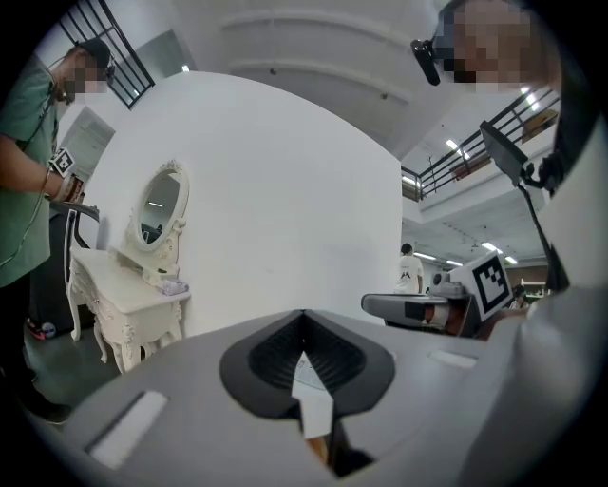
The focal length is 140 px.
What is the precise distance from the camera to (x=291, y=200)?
0.820 metres

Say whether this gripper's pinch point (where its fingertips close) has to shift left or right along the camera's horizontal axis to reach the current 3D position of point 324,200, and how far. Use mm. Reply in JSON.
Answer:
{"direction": "right", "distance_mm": 125}

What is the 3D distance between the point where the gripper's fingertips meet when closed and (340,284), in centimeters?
72.1

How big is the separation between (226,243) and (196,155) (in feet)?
2.428

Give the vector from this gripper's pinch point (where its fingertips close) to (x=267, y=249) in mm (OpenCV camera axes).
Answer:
(-199, -18, 665)

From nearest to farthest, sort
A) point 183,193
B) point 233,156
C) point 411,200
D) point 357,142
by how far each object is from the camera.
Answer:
1. point 183,193
2. point 233,156
3. point 357,142
4. point 411,200

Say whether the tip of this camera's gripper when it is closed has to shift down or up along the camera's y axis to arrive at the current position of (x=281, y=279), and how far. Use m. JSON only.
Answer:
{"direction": "down", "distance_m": 0.141}

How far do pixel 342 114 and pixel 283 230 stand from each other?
520.4 cm

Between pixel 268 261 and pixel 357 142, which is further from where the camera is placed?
pixel 357 142

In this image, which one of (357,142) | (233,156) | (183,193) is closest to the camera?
(183,193)

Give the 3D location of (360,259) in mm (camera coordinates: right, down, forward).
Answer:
(341, 93, 803)

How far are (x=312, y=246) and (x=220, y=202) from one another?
61.3 centimetres

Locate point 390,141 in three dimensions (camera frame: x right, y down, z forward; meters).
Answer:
(3.153, -3.632, 3.996)

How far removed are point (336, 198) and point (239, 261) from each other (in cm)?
67.5

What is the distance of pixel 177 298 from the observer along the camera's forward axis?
0.607 metres

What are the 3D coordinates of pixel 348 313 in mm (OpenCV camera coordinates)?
(264, 403, 756)

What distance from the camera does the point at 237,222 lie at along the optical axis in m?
0.783

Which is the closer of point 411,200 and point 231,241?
point 231,241

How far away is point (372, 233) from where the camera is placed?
830 millimetres

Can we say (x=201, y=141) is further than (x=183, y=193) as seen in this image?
Yes

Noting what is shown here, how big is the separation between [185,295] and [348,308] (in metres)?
0.948

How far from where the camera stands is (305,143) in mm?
887

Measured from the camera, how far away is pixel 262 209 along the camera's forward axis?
802 mm

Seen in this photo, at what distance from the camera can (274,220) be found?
0.798 metres

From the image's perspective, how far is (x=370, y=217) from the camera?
84.3 centimetres

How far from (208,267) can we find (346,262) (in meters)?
0.794

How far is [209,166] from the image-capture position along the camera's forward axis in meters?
0.816
